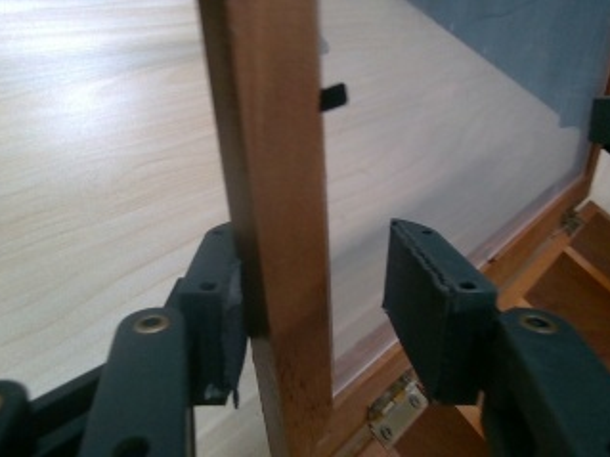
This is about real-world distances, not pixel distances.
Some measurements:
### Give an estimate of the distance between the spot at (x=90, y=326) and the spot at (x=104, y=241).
That's roughly 1.7 inches.

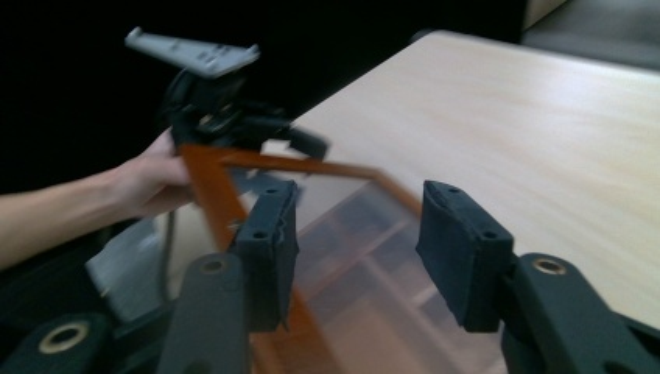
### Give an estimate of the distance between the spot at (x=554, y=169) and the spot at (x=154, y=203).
That's roughly 15.9 inches.

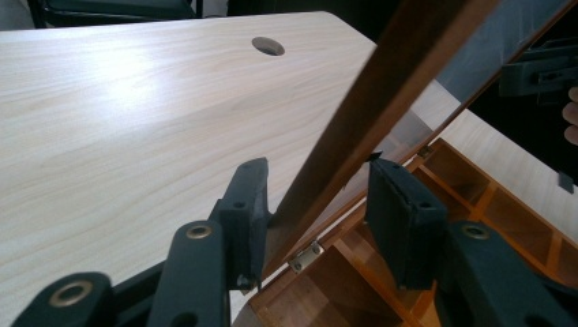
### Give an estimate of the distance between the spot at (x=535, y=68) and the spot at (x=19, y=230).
That's roughly 14.1 inches.

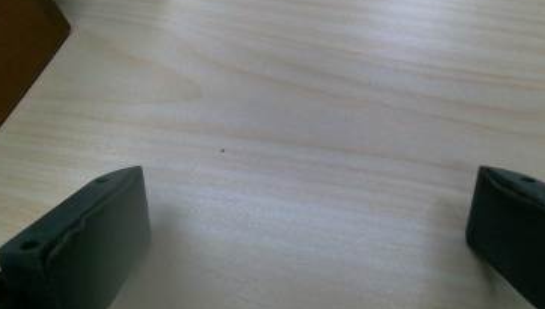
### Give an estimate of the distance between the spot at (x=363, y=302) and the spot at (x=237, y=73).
That's roughly 3.5 inches.

